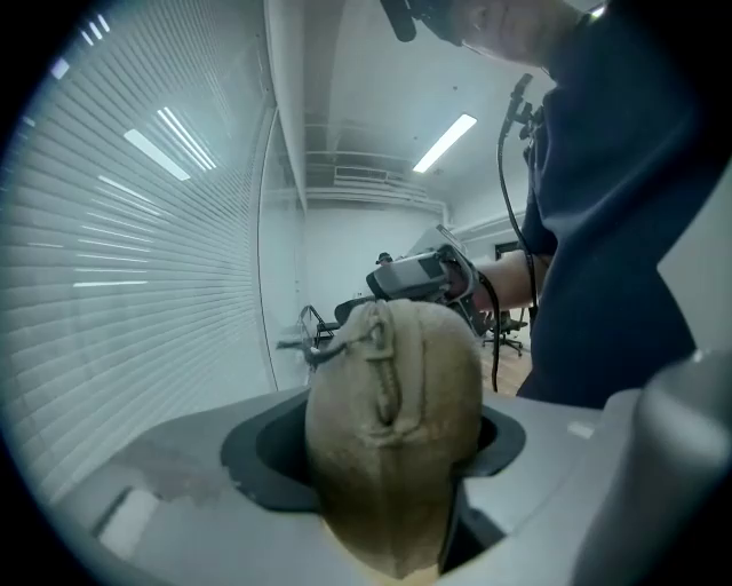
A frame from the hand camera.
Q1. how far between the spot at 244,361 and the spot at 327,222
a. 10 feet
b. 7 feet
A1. a.

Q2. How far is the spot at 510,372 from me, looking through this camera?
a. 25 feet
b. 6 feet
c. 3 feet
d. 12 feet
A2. b.

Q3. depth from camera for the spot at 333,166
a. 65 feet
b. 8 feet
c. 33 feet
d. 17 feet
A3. b.

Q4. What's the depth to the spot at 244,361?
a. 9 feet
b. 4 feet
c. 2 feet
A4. c.

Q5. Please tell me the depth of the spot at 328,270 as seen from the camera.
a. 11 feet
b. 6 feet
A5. a.

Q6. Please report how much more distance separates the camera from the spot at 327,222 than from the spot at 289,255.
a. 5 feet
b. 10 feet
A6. a.

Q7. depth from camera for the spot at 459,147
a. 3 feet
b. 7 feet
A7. b.

